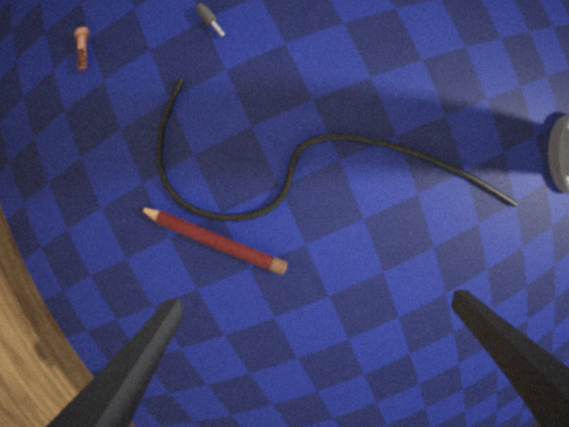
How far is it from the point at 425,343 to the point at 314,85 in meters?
0.27

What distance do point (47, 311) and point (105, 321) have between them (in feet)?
1.31

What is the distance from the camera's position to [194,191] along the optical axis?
24.1cm

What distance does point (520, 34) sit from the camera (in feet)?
0.68

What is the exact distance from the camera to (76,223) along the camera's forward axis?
0.812ft

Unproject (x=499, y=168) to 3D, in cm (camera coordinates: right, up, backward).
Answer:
(20.5, 4.3, -23.5)

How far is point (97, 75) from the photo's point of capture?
221mm

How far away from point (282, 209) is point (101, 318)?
227mm

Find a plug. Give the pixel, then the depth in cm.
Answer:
(209,18), 20.4 cm

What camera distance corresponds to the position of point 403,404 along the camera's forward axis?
0.29 m

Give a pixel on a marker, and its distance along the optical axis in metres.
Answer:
(217,241), 0.238 metres

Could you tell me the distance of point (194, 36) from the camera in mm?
216

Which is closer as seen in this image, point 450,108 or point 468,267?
point 450,108

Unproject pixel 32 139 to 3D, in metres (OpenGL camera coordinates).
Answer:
(-0.265, 0.078, -0.231)

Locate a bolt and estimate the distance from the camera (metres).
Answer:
(82, 48), 0.205 metres

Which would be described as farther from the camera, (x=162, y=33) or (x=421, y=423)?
(x=421, y=423)

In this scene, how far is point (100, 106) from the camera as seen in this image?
227 mm

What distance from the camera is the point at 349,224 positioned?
24.6 centimetres

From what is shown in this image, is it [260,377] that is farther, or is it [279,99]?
[260,377]

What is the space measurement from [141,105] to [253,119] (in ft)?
0.33
